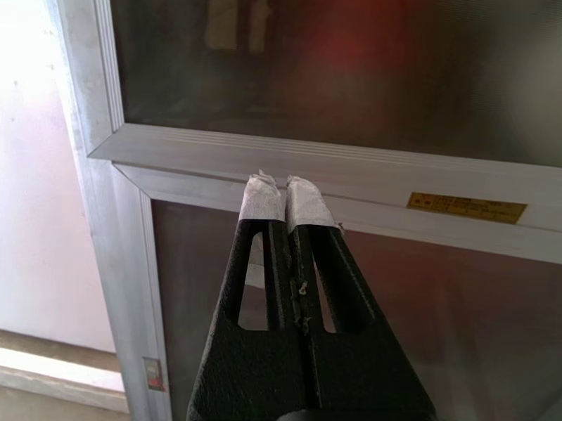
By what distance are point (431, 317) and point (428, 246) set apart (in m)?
0.105

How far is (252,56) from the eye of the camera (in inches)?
12.96

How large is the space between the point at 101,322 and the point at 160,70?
763 mm

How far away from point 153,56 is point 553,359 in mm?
493

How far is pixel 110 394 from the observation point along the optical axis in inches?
42.06

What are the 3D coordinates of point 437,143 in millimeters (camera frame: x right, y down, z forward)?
(119, -52, 359)

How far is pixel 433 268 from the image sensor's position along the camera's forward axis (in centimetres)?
42.7

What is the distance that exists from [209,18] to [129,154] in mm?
141

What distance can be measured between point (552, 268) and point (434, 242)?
0.104 m

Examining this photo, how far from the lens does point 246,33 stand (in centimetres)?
31.8

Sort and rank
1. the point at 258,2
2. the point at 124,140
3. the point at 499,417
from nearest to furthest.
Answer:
the point at 258,2
the point at 124,140
the point at 499,417

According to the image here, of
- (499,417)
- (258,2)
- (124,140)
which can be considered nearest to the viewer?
(258,2)

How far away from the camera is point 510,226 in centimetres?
38.4

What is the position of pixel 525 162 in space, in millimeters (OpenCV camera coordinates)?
(186, -37, 360)

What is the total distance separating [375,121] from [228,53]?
12.2 centimetres

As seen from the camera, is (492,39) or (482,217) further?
(482,217)

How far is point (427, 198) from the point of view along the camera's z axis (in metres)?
0.374

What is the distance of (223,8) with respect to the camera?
0.309 m

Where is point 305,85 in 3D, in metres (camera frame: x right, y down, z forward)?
(0.017, -0.094, 0.340)

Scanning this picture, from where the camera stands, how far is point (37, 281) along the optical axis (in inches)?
35.00

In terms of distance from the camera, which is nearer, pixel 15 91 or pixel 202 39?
pixel 202 39

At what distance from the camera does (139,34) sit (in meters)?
0.325
